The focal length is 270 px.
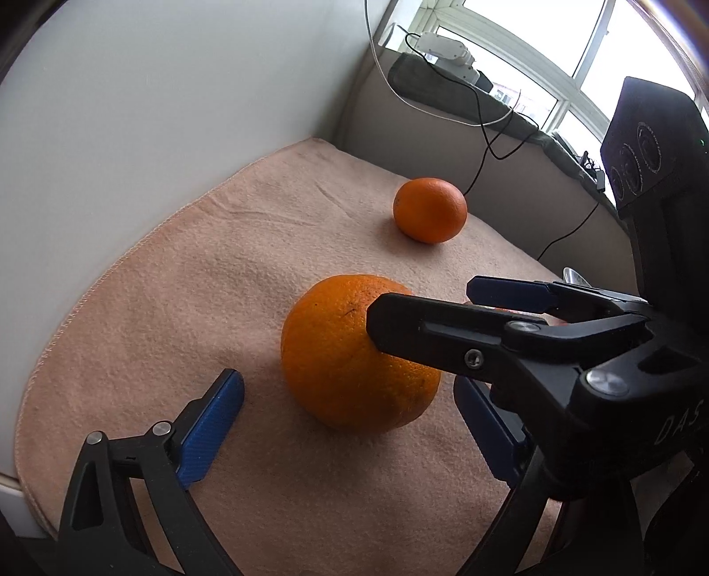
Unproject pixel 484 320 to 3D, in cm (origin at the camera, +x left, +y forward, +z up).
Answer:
(-3.3, 6.1, -0.6)

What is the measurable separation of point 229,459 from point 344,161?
332mm

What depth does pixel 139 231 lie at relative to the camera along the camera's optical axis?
124 mm

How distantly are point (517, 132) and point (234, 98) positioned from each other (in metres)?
0.461

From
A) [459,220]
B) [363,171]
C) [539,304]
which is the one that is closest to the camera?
[539,304]

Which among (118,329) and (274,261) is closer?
(118,329)

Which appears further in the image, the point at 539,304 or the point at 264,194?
the point at 264,194

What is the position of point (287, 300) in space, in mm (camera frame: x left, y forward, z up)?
(35, 151, -3)

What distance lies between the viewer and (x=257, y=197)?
0.206 m

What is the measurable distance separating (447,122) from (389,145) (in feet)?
0.387

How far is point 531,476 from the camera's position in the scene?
0.150 ft

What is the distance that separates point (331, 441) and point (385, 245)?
16.2 centimetres

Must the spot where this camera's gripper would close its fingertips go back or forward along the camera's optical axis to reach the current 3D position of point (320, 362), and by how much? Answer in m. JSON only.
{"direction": "back", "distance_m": 0.042}

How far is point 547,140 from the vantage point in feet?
1.117

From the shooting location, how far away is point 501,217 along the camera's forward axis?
0.465 metres

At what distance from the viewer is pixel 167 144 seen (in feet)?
0.366

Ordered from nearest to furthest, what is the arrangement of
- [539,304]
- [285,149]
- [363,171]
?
[539,304], [285,149], [363,171]

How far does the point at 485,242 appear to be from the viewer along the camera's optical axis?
30.7cm

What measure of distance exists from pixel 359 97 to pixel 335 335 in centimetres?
48.3

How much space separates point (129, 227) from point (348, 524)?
0.606 feet

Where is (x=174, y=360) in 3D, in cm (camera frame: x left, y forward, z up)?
(8.0, 10.4, -3.0)

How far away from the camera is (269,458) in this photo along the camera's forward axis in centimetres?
9.3

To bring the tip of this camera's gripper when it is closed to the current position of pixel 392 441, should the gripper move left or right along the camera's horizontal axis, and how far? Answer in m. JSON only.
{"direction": "right", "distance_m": 0.021}

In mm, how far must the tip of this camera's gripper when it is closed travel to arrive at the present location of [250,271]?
80

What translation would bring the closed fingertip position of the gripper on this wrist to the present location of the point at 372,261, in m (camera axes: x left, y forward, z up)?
(-0.017, 0.072, 0.060)

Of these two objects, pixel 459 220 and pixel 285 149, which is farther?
pixel 285 149

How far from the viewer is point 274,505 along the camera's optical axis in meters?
0.081
